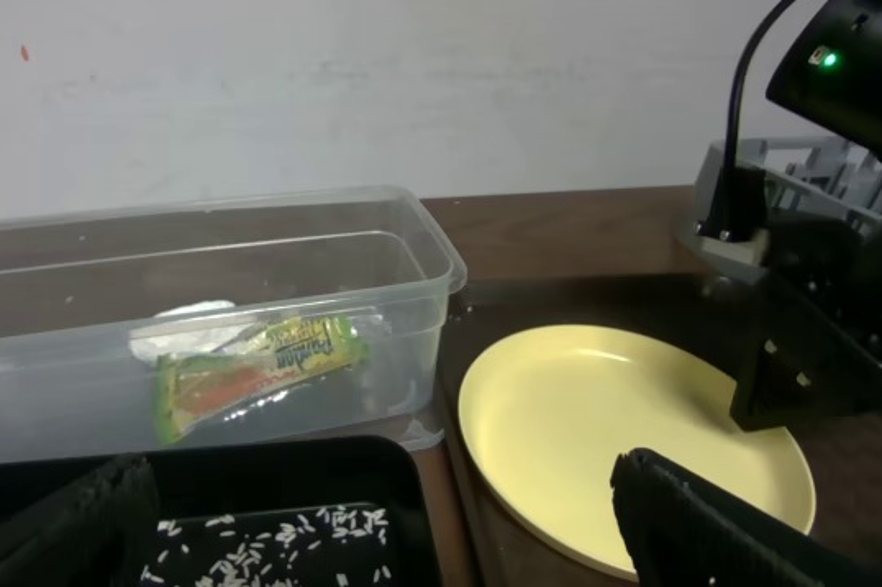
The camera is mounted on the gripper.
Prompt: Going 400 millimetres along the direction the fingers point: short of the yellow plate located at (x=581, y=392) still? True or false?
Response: false

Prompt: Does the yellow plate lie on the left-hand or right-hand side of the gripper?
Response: right

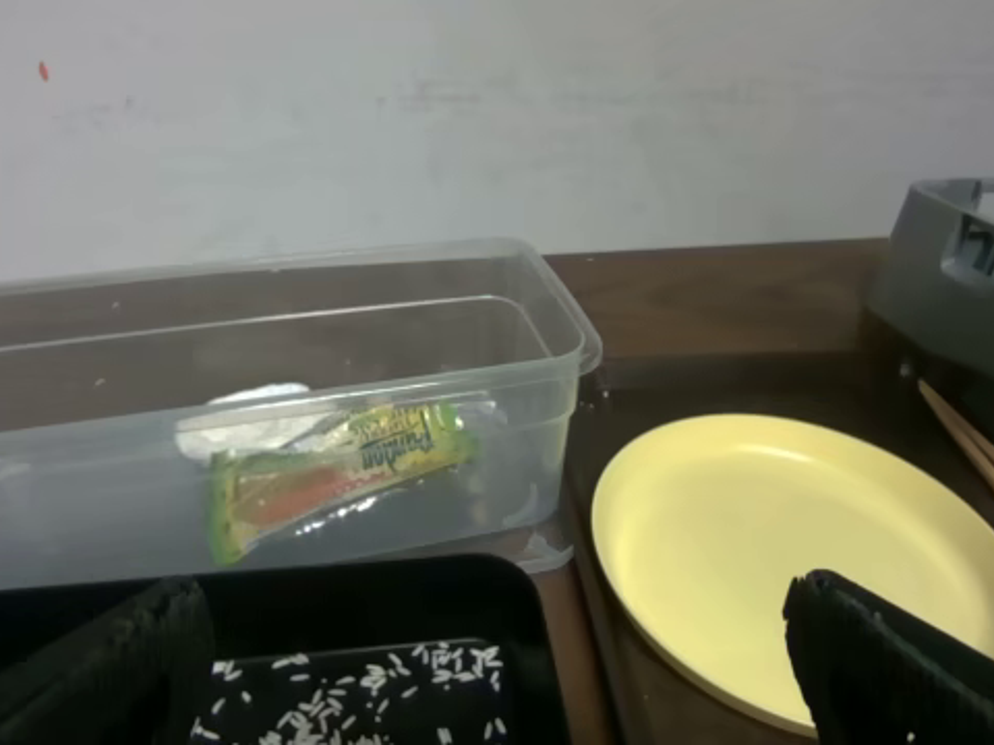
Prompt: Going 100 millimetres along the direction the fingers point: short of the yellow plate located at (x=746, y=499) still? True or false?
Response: true

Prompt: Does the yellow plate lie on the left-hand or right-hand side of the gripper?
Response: right

